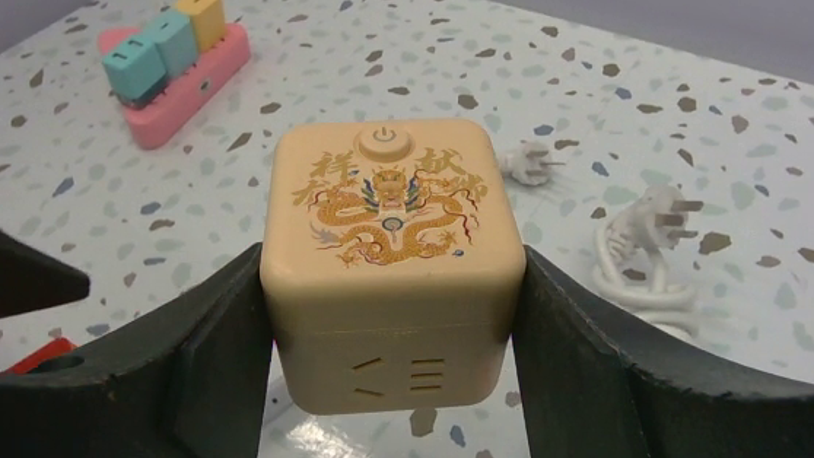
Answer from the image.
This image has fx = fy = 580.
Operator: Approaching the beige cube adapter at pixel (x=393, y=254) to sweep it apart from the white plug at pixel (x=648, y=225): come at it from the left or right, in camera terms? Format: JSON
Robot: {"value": "right"}
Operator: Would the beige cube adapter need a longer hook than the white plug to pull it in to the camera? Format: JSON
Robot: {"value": "no"}
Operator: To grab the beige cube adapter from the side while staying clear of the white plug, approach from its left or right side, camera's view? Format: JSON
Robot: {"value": "left"}
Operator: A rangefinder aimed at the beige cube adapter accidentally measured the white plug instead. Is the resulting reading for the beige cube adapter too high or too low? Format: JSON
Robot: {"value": "too high"}
